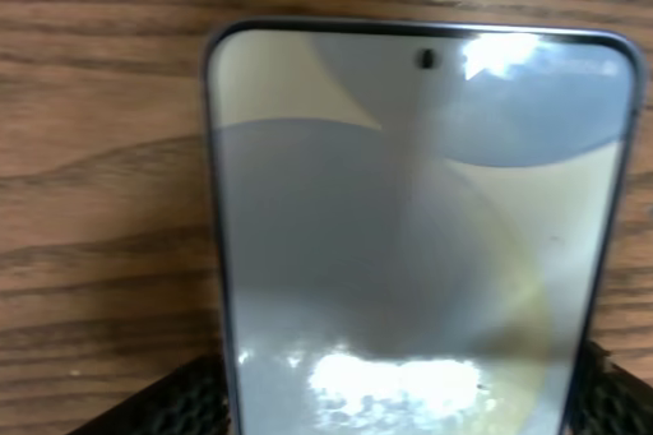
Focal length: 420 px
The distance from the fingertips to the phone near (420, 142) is 5.5 centimetres.
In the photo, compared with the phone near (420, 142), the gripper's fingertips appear lower.
